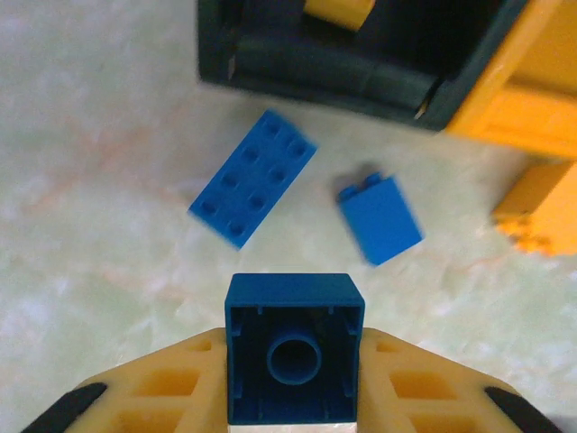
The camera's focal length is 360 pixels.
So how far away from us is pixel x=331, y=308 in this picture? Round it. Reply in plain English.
The depth of pixel x=331, y=308 is 8 centimeters.
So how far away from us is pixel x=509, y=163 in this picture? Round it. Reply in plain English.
The depth of pixel x=509, y=163 is 21 centimeters.
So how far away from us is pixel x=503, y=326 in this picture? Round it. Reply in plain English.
The depth of pixel x=503, y=326 is 21 centimeters.
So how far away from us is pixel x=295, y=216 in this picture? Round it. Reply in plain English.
The depth of pixel x=295, y=216 is 19 centimeters.
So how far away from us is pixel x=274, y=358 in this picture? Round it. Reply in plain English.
The depth of pixel x=274, y=358 is 9 centimeters.
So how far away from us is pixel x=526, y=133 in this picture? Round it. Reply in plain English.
The depth of pixel x=526, y=133 is 17 centimeters.
